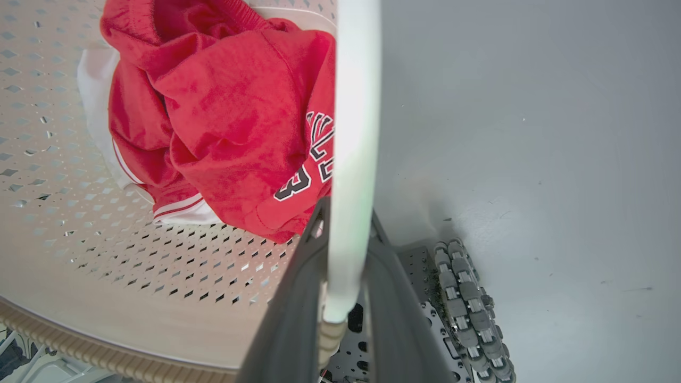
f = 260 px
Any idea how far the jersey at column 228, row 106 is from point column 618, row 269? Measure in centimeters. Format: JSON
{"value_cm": 59.4}

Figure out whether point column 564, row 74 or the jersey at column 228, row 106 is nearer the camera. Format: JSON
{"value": "jersey at column 228, row 106"}

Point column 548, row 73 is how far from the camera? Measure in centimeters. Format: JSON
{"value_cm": 35.0}

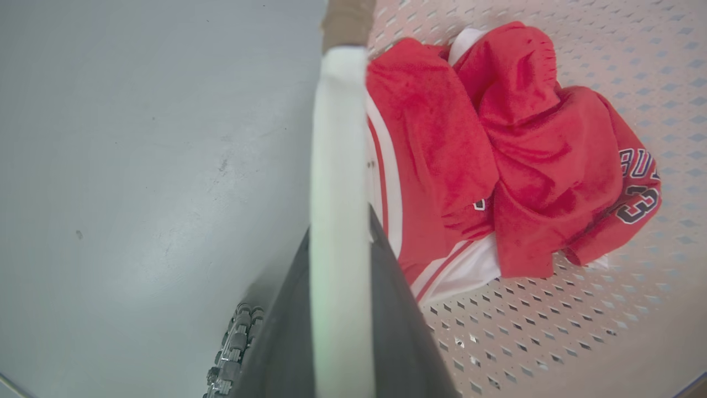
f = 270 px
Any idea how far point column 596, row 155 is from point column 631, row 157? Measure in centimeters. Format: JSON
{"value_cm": 2.6}

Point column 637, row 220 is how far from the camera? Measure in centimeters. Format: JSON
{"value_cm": 22.2}

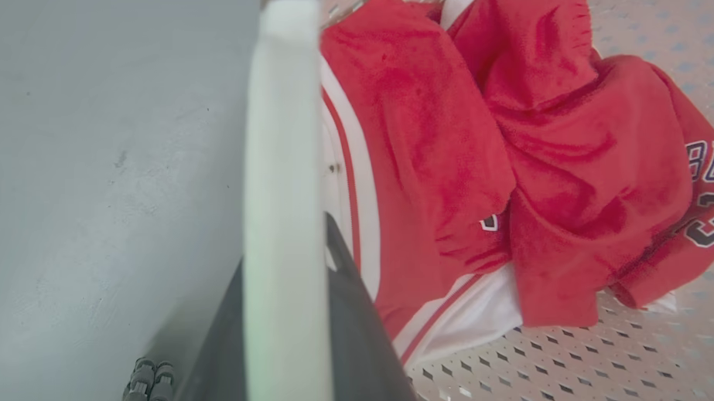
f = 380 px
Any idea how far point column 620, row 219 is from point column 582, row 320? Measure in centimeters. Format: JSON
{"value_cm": 7.2}

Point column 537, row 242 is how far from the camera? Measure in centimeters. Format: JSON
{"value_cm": 26.2}

